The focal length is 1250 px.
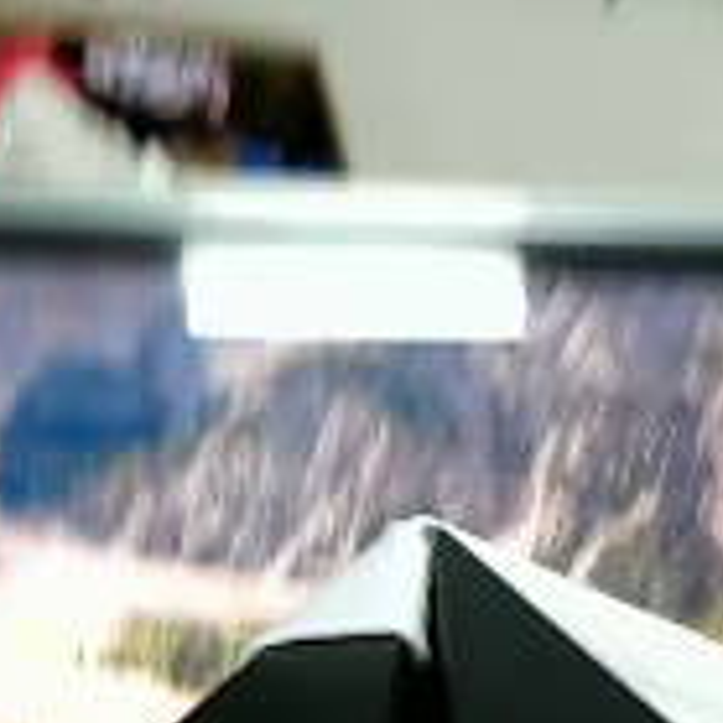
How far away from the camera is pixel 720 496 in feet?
3.001

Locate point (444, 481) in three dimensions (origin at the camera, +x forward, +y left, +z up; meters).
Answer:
(0.882, -0.059, -0.085)

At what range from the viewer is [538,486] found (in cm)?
89.5

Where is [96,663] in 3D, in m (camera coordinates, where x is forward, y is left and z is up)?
(0.730, 0.155, -0.176)

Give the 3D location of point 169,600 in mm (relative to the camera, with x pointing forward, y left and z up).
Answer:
(771, 119, -148)

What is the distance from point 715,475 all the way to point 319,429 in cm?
29.8

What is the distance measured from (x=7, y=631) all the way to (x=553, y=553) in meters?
0.359

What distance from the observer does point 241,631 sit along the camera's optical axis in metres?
0.763

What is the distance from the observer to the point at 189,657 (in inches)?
29.08

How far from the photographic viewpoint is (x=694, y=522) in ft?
2.919

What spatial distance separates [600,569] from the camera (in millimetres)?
843

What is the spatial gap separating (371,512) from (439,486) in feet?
0.187

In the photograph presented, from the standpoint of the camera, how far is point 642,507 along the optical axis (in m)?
0.894

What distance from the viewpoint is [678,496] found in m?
0.908

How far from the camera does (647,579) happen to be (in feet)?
2.760
